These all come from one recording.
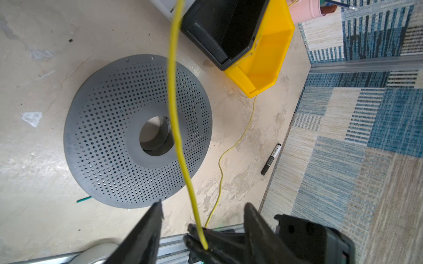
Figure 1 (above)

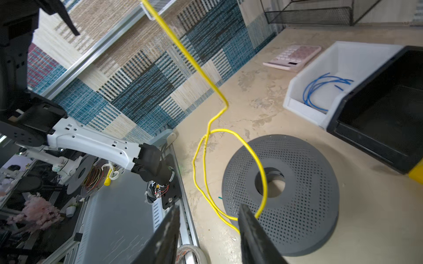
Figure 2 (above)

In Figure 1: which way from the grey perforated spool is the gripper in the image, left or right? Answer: right
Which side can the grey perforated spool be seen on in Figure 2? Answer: right
